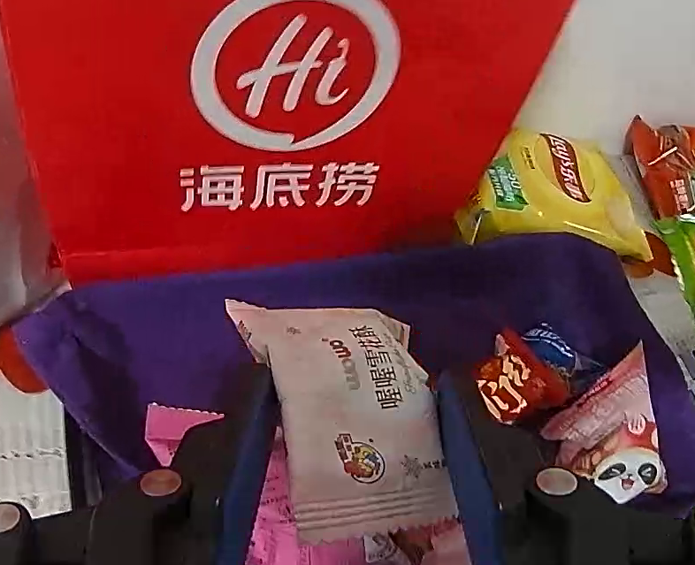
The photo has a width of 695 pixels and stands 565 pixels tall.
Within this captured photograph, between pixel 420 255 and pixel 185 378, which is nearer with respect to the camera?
pixel 185 378

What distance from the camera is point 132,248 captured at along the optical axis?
262 millimetres

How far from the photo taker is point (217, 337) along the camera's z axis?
28.5 cm

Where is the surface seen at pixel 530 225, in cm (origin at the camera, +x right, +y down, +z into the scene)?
(12.5, -3.7, 35.5)

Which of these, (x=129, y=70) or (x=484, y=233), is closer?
(x=129, y=70)

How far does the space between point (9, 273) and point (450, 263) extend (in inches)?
10.01

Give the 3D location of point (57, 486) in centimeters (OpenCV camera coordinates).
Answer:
(-14.2, 10.2, 22.7)

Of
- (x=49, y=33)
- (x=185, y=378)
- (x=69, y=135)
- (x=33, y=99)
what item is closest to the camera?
(x=49, y=33)

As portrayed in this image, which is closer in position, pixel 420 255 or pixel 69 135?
pixel 69 135

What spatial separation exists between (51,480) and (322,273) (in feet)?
0.598

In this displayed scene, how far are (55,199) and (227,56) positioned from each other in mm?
105

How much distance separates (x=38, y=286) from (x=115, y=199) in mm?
92

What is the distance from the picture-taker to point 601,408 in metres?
0.255

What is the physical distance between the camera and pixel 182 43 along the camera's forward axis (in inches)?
7.01

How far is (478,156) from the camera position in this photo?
0.893ft

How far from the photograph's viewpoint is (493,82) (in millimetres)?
231

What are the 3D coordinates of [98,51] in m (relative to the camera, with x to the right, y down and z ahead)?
(-0.090, -0.082, 0.169)

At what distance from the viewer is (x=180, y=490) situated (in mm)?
75

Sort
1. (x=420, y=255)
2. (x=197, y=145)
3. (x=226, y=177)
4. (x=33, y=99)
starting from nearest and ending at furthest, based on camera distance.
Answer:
(x=33, y=99)
(x=197, y=145)
(x=226, y=177)
(x=420, y=255)

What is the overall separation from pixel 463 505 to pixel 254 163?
7.37 inches

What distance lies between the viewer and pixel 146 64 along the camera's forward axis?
180mm

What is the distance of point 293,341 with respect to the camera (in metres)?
0.125

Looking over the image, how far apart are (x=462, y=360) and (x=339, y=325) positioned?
7.85 inches
